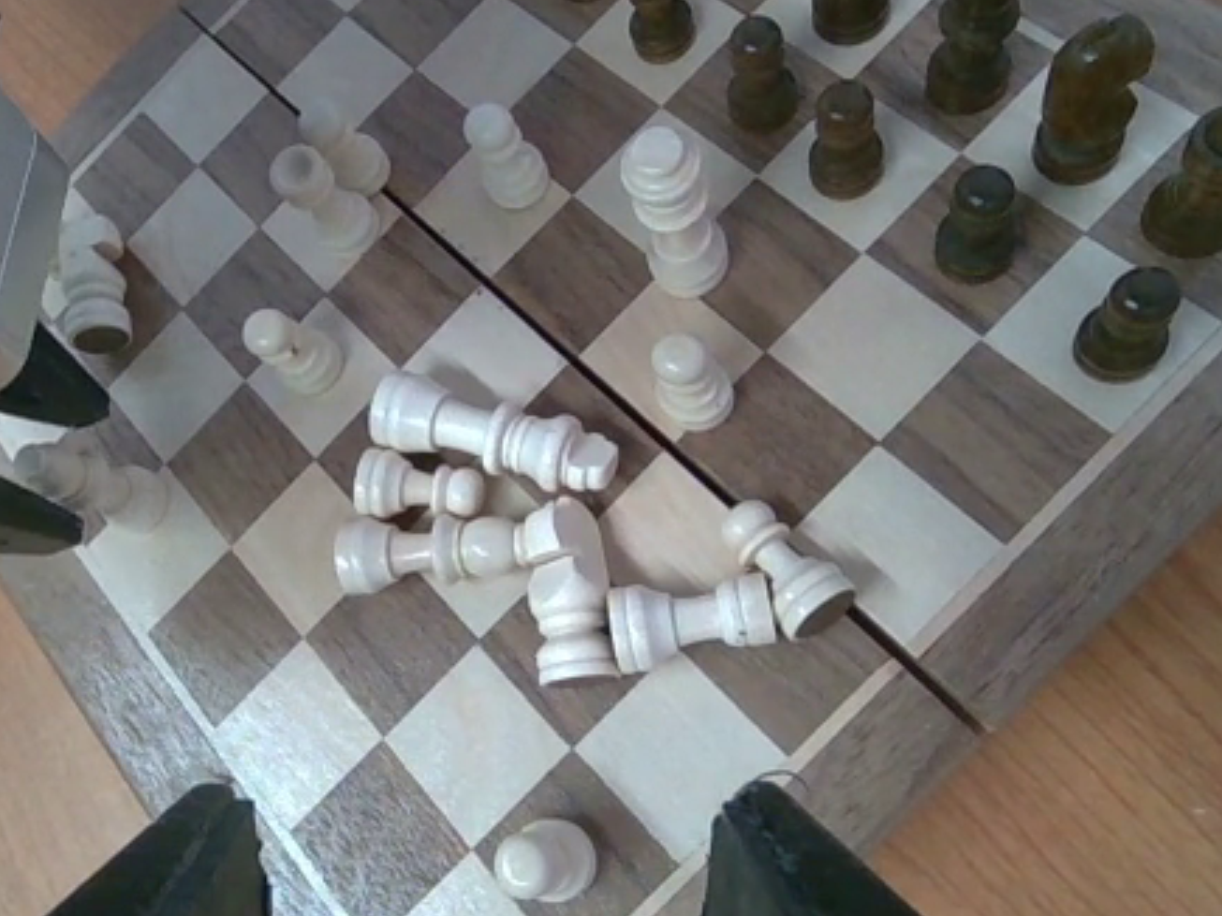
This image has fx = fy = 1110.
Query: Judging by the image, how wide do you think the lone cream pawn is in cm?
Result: 2.1
